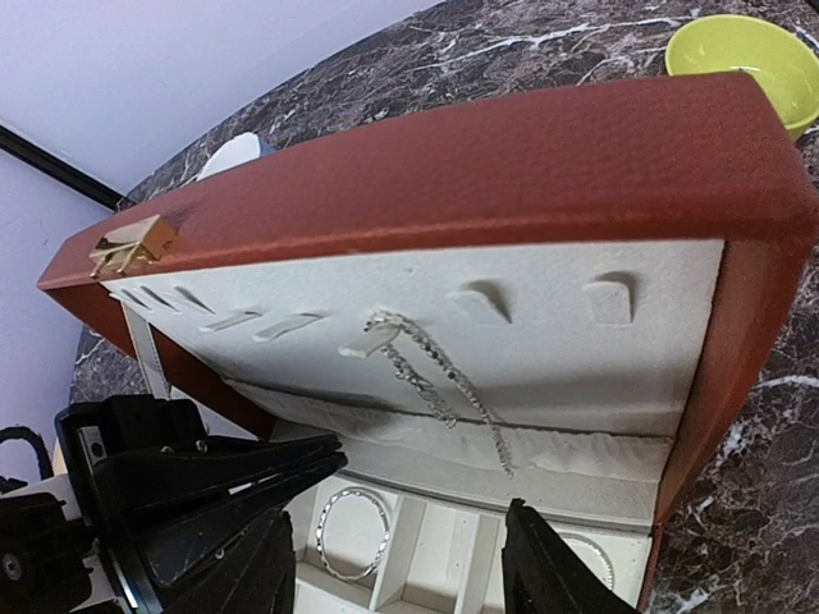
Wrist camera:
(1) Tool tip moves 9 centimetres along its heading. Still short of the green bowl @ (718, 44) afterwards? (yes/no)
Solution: Yes.
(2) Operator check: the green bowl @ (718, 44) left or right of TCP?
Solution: Right.
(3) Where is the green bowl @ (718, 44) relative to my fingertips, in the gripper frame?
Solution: 22.7 centimetres right, 16.5 centimetres up, 21.3 centimetres forward.
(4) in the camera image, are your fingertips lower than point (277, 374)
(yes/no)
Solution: Yes.
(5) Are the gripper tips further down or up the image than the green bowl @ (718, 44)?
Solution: Down.
